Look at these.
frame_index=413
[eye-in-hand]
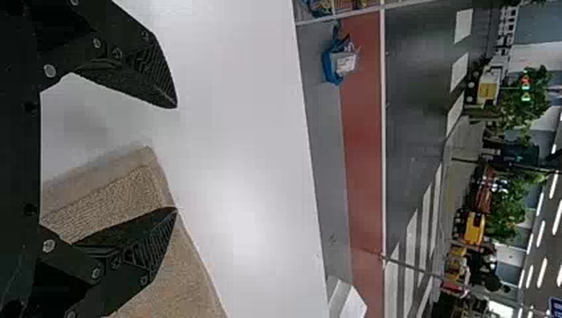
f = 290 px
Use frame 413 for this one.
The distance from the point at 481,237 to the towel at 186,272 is 1016 centimetres.
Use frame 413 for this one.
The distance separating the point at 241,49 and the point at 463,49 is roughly 742 centimetres.
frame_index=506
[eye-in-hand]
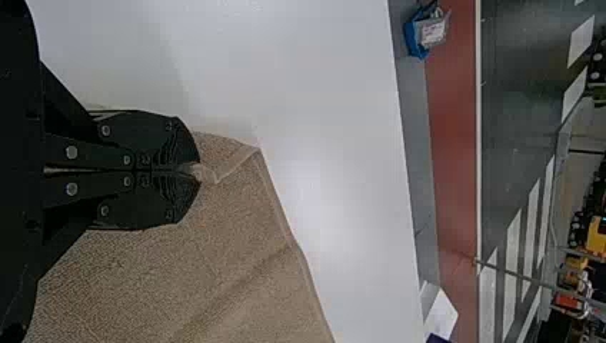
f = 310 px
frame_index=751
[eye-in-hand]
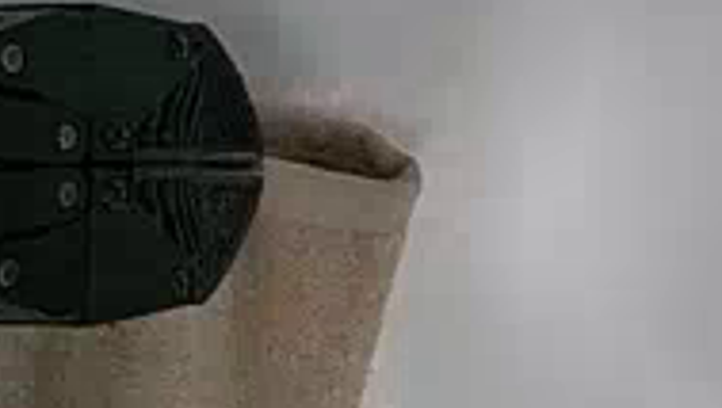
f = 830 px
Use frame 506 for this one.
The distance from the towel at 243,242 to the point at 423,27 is 181 centimetres.
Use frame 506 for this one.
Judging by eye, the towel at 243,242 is 28 centimetres from the camera.
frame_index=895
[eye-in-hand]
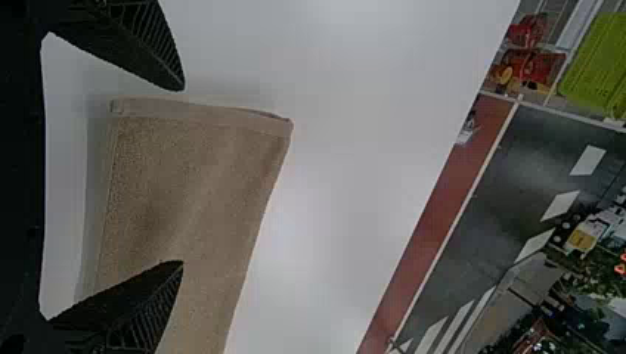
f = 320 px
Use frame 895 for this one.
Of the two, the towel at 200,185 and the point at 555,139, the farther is the point at 555,139.
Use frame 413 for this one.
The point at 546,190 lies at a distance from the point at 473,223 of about 331 centimetres.
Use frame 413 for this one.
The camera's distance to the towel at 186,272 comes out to 28 centimetres.
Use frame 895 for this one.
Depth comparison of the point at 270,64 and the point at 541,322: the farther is the point at 541,322.
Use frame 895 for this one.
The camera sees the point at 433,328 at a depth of 445 centimetres.
